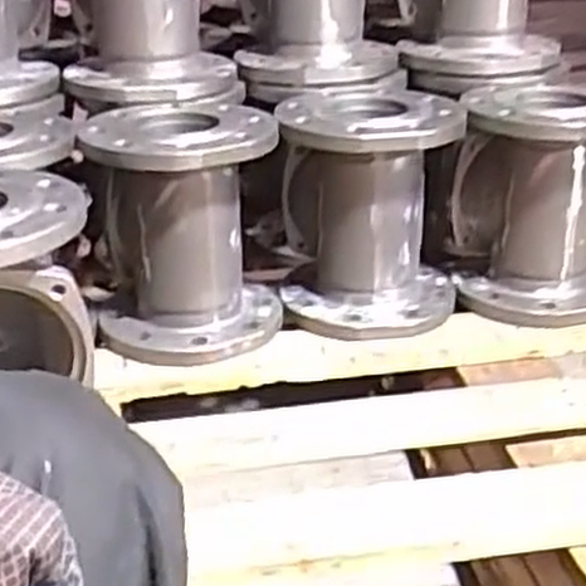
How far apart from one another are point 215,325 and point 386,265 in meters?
0.190

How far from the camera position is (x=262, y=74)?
1.100m

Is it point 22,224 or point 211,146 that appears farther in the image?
point 211,146

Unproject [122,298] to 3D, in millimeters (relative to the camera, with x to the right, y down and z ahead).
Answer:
(-188, 6, 1077)

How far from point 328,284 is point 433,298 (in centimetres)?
11.5

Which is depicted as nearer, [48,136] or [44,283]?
[44,283]

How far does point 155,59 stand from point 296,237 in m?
0.245

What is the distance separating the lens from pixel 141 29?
3.535 ft

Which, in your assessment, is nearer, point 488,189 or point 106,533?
point 106,533

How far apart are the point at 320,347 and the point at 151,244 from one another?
200 millimetres

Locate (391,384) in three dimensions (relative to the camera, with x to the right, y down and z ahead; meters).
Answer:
(0.099, 0.092, 0.978)

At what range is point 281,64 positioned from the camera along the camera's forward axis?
110.2 cm

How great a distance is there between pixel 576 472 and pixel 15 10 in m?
0.721

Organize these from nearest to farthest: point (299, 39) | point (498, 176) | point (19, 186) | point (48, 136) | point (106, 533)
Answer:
point (106, 533) → point (19, 186) → point (48, 136) → point (498, 176) → point (299, 39)

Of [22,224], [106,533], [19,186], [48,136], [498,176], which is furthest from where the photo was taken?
[498,176]

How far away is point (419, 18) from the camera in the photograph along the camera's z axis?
1.192 m

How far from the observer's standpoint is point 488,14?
114.1 cm

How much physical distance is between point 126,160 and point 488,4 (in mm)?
487

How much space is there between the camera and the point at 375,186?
101.1 cm

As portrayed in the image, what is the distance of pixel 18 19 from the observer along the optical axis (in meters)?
1.030

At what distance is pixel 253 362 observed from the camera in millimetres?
984

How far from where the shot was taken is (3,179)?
826 millimetres

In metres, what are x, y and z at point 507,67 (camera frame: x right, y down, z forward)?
(0.237, -0.249, 1.083)
